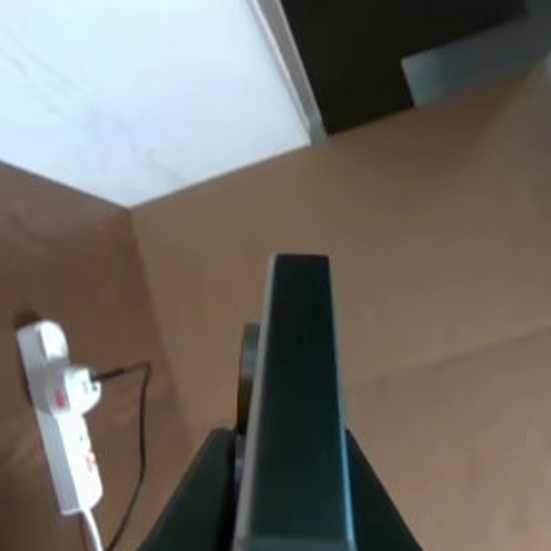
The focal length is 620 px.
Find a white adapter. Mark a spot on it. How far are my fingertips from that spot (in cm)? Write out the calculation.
Where the fingertips would meet: pixel (276, 461), depth ≈ 9.5 cm
White adapter: pixel (67, 393), depth ≈ 64.6 cm
Forward = object depth - fingertip depth = 64.6 - 9.5 = 55.1 cm
Right of the fingertips ≈ -22.2 cm
Down from the fingertips ≈ 12.4 cm
Distance = √(forward² + right² + down²) = √(55.1² + (-22.2)² + 12.4²) = 60.7 cm
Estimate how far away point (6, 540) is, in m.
0.561
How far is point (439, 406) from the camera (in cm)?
98.9
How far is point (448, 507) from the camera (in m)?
0.967
